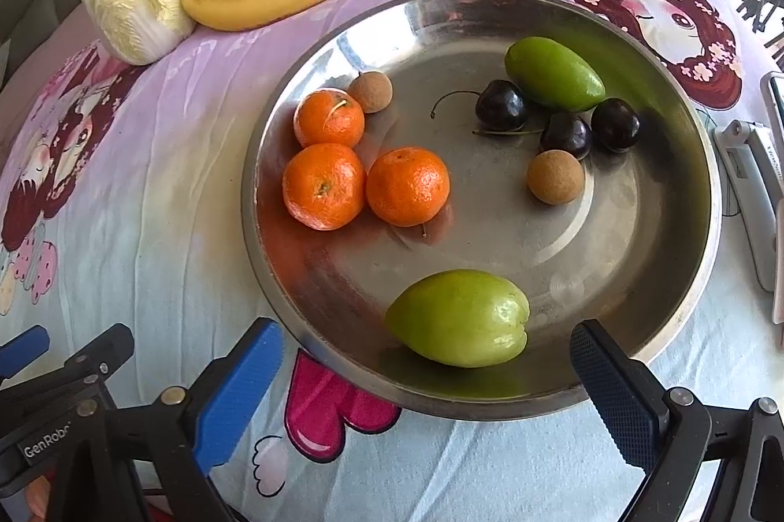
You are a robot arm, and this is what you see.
The green fruit has a width of 4 centimetres.
Comparing the round steel tray and the table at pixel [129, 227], the more distant object is the table.
Judging from the image, the green fruit is about 5 centimetres long.
In this image, the depth of the green fruit is roughly 12 centimetres.
The small brown longan appears at a camera distance of 18 centimetres.
